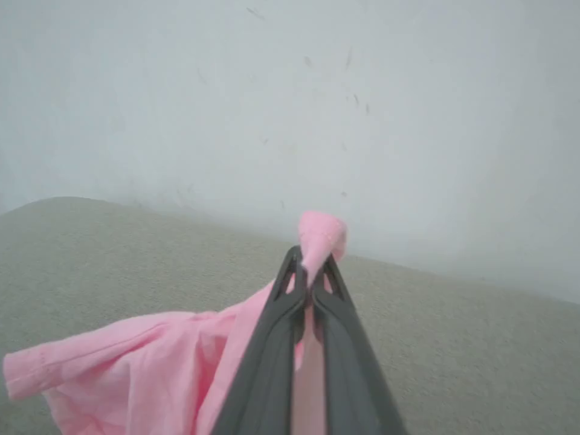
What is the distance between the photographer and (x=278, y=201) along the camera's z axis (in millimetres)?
601

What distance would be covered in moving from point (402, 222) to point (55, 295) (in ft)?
1.657

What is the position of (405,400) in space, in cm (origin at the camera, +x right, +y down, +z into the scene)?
(10.0, 15.9, 25.0)

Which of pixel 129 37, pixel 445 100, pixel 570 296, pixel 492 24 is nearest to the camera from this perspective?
pixel 492 24

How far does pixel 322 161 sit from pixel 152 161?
0.401 meters

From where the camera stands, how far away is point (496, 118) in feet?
1.243

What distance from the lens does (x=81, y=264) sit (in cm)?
41.9

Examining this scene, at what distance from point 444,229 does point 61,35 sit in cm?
82.8

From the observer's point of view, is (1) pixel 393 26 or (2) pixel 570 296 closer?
(1) pixel 393 26

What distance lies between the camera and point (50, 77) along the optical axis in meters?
0.681

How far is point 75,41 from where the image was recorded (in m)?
0.602

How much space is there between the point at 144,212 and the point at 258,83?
1.033 feet

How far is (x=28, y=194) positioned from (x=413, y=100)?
116.4 centimetres

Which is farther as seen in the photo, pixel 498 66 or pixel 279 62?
pixel 279 62

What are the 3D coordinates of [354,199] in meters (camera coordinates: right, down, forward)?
(0.116, -0.032, 0.528)

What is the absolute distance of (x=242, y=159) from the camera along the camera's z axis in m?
0.584

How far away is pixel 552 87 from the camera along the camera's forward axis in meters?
0.337

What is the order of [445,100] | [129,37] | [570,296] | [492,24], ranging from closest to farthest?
[492,24]
[445,100]
[570,296]
[129,37]

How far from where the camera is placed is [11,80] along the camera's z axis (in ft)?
2.420

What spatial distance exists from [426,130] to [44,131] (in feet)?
2.987

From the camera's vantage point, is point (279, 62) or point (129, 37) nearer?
point (279, 62)

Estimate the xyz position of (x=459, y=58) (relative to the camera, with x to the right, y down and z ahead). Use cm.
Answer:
(21.7, -20.4, 36.3)

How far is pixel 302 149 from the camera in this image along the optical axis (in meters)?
0.521
